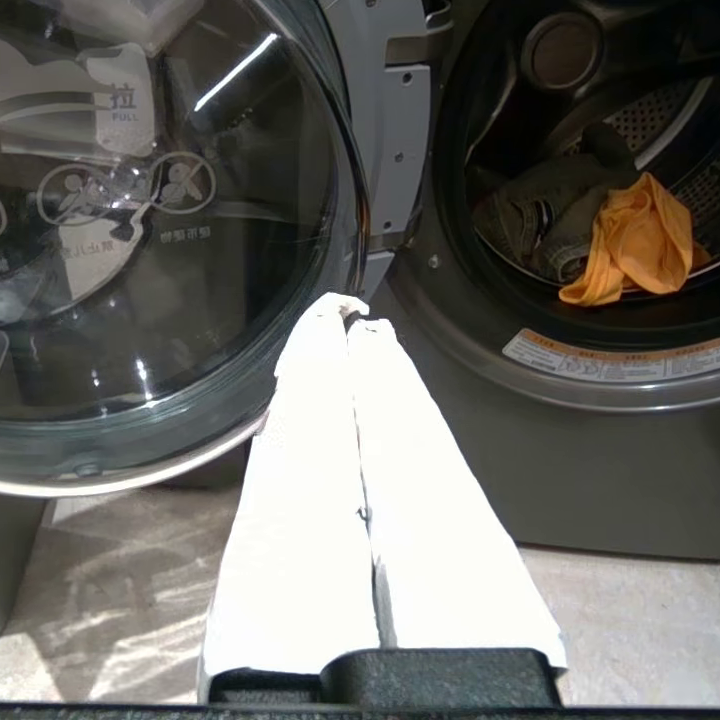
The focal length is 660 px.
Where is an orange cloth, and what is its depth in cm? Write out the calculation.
Location: (642, 256)
Opposite edges: (585, 305), (679, 203)
Apparent span = sqrt((679 - 585)**2 + (305 - 203)**2) = 139 px
Physical span ~ 15.7 cm
Distance from the camera = focal length * physical span / apparent span = 660 * 15.7 / 139 = 74.5 cm
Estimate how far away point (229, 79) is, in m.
0.43
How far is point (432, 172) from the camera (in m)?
0.61
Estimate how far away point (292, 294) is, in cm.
52.9
